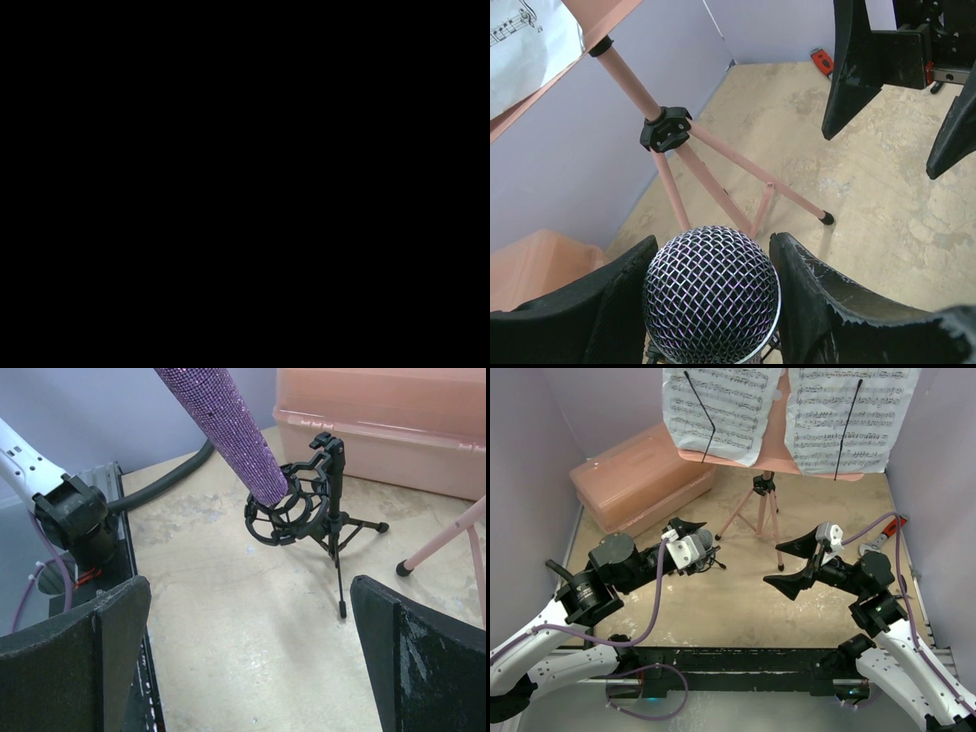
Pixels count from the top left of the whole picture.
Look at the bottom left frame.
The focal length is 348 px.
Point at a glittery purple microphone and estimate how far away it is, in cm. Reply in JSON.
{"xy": [220, 414], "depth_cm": 23.2}
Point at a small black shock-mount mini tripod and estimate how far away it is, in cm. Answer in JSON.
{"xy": [308, 505], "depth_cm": 33.9}
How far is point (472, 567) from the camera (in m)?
0.473
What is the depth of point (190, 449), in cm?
81.9
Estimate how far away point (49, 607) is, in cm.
51.9
